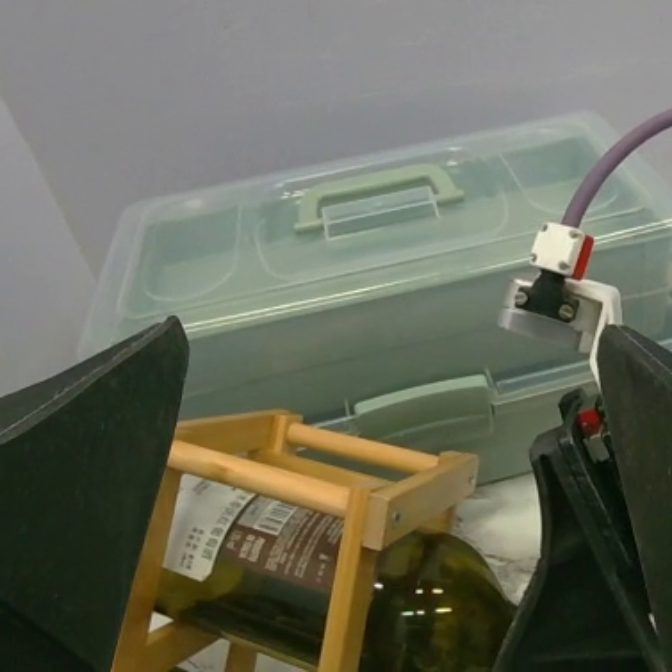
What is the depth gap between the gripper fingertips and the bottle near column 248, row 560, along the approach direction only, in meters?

0.007 m

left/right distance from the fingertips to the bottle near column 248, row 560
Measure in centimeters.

left: 6.7 cm

